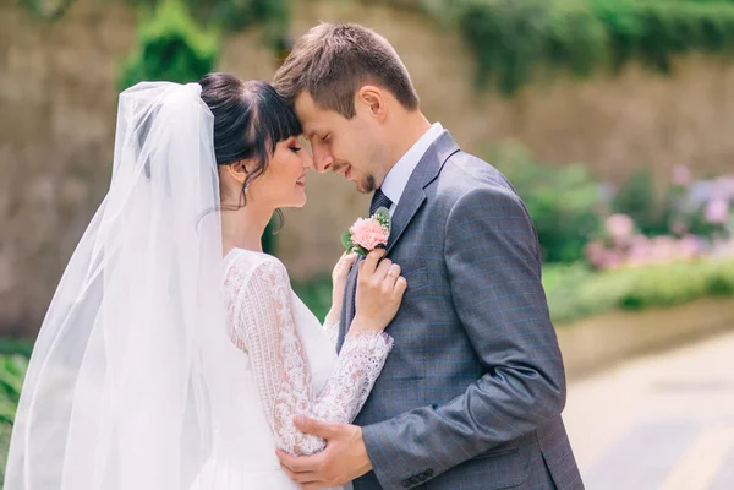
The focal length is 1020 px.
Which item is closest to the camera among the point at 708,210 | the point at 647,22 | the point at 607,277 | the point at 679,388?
the point at 679,388

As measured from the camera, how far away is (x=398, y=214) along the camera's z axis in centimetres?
241

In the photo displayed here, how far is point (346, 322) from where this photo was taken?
2.61 meters

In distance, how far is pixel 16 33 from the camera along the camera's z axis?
9211 mm

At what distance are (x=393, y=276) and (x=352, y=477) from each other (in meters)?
0.47

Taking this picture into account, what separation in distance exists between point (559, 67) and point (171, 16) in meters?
7.70

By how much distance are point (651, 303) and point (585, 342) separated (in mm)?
1215

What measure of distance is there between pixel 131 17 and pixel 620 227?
529 centimetres

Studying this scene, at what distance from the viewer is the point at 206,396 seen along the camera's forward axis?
248 cm

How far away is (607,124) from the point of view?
49.5ft

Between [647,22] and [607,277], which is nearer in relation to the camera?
[607,277]

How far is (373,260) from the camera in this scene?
240 cm

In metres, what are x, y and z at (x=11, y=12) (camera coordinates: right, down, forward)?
(-3.19, -2.08, 9.17)

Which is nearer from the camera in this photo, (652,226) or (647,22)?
(652,226)

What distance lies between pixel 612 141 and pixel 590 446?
30.9ft

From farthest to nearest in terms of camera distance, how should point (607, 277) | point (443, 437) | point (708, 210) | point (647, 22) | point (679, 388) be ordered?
1. point (647, 22)
2. point (708, 210)
3. point (607, 277)
4. point (679, 388)
5. point (443, 437)

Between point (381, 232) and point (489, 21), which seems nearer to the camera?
point (381, 232)

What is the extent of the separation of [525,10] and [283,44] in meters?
4.18

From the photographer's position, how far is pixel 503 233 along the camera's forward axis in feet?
7.30

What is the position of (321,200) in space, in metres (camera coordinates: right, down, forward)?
(-0.50, -0.48, 11.05)

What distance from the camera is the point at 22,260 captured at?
30.6 feet

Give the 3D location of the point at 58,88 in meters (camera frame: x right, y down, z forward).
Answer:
(-2.85, -1.44, 9.42)

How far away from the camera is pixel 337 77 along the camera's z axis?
246 cm
